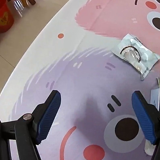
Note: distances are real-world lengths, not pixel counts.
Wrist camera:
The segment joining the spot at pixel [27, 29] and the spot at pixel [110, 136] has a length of 46.6 inches.
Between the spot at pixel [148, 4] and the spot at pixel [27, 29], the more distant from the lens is the spot at pixel [27, 29].
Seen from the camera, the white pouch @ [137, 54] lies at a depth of 7.9 inches.
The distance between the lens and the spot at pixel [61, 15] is 9.6 inches.
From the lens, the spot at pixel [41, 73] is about 8.3 inches away.
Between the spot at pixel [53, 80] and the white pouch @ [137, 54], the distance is 6.0 inches.
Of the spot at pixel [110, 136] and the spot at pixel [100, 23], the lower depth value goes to the spot at pixel [110, 136].
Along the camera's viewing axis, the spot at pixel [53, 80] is 8.1 inches out.
